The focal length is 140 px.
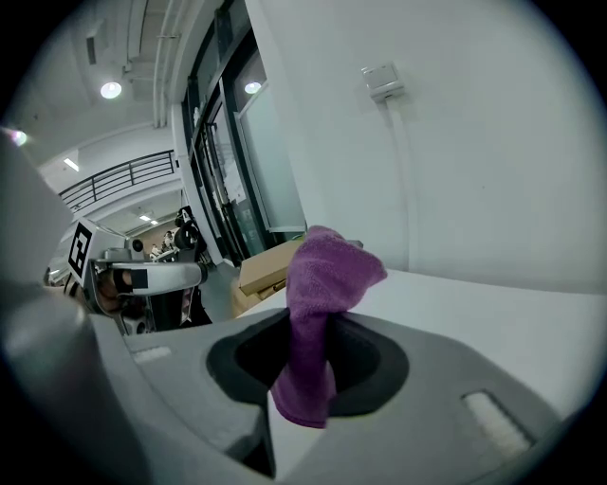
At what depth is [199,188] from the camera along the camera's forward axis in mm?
2977

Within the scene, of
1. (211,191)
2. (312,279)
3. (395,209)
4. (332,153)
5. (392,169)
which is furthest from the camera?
(211,191)

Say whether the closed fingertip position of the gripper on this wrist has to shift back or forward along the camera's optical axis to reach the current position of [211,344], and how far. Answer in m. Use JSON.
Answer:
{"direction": "back", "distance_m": 0.059}

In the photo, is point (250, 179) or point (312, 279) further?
point (250, 179)

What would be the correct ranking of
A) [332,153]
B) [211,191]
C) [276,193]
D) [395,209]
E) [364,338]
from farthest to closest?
[211,191]
[276,193]
[332,153]
[395,209]
[364,338]

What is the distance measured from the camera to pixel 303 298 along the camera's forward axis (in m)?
0.092

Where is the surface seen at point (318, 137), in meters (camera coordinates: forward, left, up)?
(0.414, -0.042, 0.339)

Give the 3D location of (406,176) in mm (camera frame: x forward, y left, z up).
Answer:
(304, -257, 162)

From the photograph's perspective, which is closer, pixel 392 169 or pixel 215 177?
pixel 392 169

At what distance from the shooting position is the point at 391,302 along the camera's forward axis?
28.1 centimetres

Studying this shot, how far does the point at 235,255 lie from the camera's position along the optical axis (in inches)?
104.35

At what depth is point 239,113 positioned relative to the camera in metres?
1.106

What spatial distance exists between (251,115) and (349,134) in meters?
1.243

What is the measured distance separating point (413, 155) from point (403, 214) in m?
0.154

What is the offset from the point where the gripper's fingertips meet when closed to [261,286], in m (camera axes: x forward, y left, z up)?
(0.368, 0.146, -0.108)

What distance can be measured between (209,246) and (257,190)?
2.793 m

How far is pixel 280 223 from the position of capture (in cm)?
132.9

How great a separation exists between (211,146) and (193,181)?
190.7 centimetres

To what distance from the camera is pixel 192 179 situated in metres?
2.876

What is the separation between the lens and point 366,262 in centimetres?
9.7

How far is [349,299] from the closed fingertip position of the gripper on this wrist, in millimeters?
41

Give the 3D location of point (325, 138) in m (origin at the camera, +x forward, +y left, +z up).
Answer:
(0.401, -0.065, 0.325)

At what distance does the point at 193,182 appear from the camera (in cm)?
290.0

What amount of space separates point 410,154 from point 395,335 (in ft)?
1.313

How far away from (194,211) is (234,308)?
136.29 inches

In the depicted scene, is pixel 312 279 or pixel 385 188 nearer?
pixel 312 279

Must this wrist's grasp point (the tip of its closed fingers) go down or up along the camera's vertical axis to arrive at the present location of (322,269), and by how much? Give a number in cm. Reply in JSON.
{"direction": "up", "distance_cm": 3.3}
